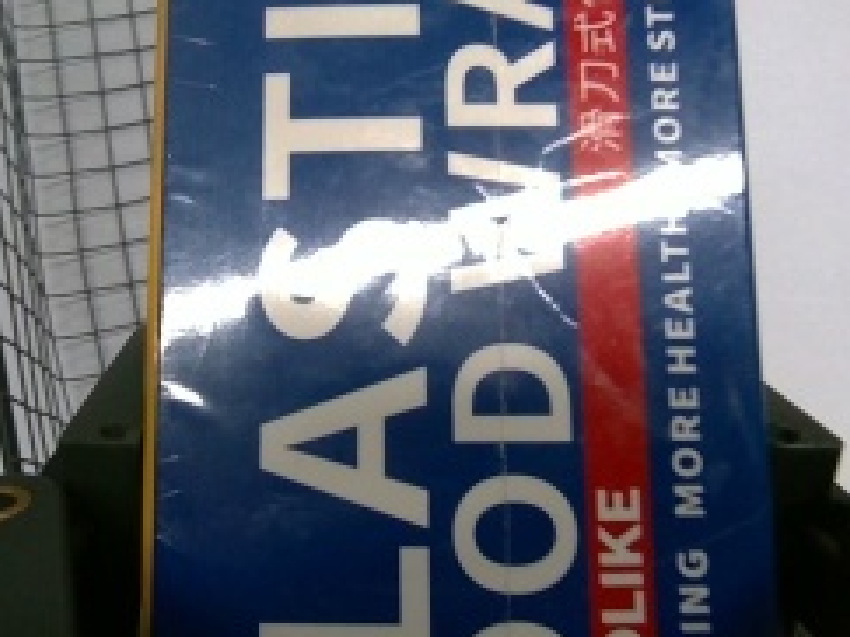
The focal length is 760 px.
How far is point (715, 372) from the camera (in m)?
0.071
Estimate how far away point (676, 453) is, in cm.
7.1
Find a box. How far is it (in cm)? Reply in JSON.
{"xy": [449, 397], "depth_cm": 7.3}
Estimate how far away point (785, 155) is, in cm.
25.6
